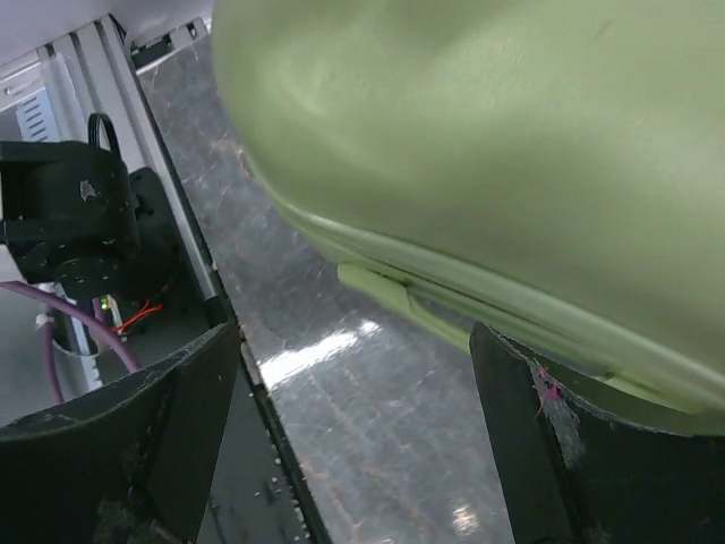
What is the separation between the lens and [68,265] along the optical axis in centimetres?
26.6

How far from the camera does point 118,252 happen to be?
28.3cm

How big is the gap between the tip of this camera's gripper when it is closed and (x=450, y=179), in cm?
6.6

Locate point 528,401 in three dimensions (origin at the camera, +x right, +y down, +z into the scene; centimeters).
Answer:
(3.8, 2.9, 10.0)

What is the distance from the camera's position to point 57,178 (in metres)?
0.261

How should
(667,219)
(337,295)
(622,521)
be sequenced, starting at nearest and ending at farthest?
(622,521) → (667,219) → (337,295)

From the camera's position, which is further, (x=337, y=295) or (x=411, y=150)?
(x=337, y=295)

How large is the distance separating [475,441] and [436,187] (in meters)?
0.228

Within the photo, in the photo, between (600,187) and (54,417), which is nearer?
(54,417)

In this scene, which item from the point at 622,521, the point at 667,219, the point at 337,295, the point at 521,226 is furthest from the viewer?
the point at 337,295

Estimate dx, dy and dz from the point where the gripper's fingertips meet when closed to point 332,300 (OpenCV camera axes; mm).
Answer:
(-21, 2, 219)

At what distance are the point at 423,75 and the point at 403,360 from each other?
23.8 centimetres

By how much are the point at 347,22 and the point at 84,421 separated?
0.146 metres

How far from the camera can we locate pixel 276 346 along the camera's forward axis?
363 millimetres

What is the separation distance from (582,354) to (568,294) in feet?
0.213

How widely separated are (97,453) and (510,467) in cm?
9.4

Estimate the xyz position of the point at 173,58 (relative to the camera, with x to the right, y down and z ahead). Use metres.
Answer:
(-0.198, -0.228, 0.466)

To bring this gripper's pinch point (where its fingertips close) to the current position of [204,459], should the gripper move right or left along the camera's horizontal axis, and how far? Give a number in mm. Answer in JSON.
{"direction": "left", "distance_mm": 39}

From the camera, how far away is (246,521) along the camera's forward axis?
32.6 centimetres

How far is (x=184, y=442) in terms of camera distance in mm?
102

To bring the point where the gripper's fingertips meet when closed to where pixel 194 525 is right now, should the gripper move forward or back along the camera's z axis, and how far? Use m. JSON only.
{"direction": "back", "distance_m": 0.040}

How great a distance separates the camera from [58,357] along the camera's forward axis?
382 millimetres

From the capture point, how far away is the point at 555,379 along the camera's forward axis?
0.095 m

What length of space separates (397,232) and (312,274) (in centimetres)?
17.8

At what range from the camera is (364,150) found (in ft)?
0.544

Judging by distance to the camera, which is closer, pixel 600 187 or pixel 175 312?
pixel 600 187

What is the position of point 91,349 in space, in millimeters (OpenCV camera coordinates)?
(-235, 67, 383)
